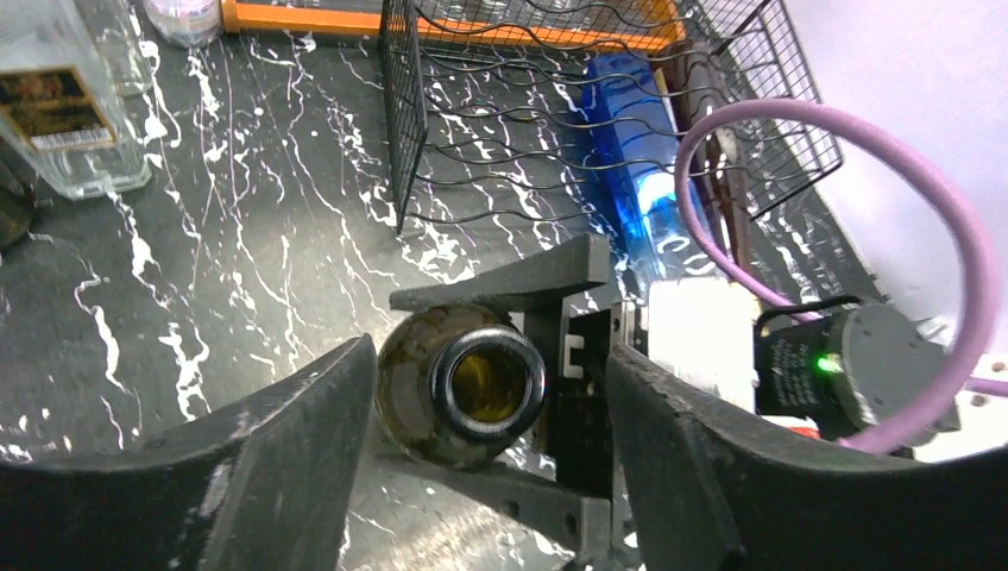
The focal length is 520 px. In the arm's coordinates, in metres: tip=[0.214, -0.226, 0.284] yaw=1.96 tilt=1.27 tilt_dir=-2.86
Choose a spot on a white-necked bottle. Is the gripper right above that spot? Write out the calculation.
White-necked bottle: at (64, 125)
Where the gripper would land: (456, 374)
Offset right in the image ≈ -0.208 m
Offset up in the image ≈ 0.165 m
Image right, in the arm's axes = (cos(yaw), sin(yaw)) = (cos(1.96), sin(1.96)) = (-0.379, 0.925)
Image up, in the arm's axes = (-sin(yaw), cos(yaw)) = (-0.925, -0.379)
Move = offset right · image right + offset up · image up = -0.208 · (-0.379, 0.925) + 0.165 · (-0.925, -0.379) = (-0.074, -0.255) m
Goal = tip + move = (0.214, -0.226) + (-0.074, -0.255) = (0.140, -0.481) m
Distance to move = √((-0.074)² + (-0.255)²) = 0.266 m
Lined up (within 0.02 m)? 0.266 ≥ 0.02, so no
